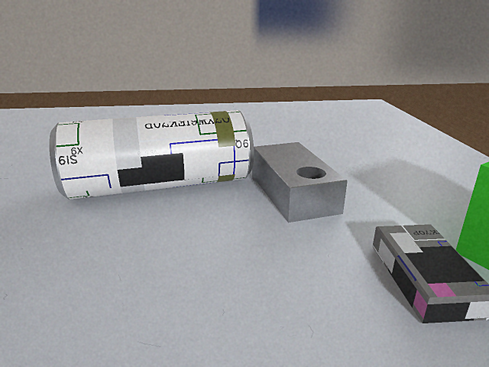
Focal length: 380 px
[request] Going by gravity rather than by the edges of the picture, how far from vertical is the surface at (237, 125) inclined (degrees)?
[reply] 53
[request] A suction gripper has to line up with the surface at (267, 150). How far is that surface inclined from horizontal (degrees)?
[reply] 0
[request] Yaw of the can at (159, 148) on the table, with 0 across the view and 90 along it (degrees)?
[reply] 16
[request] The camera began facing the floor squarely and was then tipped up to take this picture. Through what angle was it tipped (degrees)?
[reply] 64
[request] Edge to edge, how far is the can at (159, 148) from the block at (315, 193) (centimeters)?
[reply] 0.5
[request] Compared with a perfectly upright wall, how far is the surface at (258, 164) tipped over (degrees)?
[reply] 0
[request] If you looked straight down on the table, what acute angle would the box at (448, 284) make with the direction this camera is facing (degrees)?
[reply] 4
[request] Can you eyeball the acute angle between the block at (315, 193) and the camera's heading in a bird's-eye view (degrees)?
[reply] 17
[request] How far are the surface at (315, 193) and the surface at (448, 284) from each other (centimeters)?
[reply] 9.3
